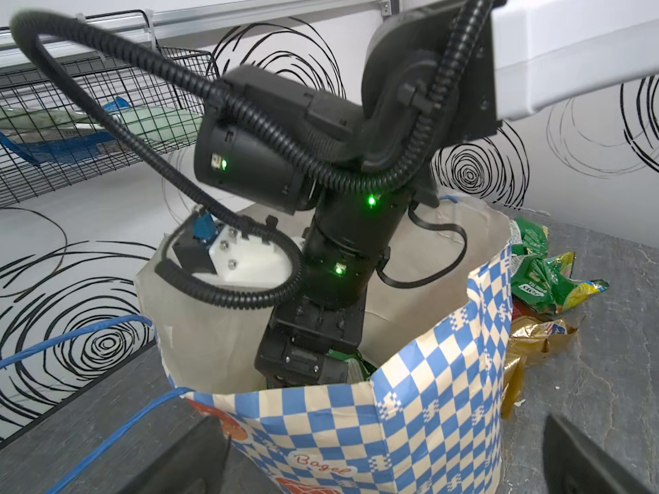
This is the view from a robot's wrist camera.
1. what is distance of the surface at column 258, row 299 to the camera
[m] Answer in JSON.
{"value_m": 0.215}
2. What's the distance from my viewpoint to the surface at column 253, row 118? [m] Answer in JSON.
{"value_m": 0.175}
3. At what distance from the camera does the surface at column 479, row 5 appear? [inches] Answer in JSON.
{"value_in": 5.3}
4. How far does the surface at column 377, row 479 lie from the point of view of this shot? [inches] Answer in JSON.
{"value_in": 7.4}
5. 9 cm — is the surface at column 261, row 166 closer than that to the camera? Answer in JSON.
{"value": false}
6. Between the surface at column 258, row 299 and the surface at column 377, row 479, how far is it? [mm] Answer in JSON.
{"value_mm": 118}
